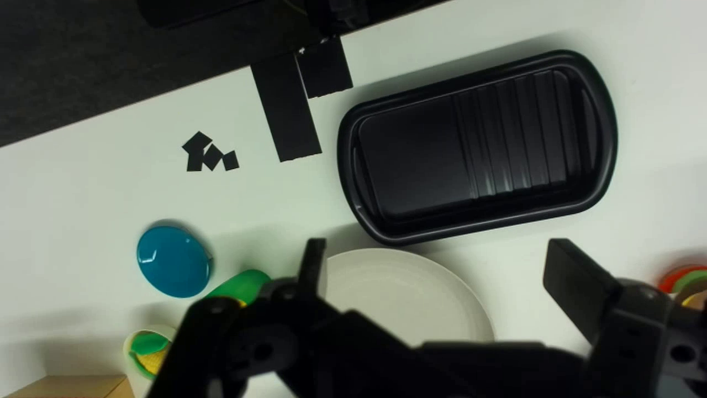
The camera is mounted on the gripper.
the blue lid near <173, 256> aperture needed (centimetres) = 9.8
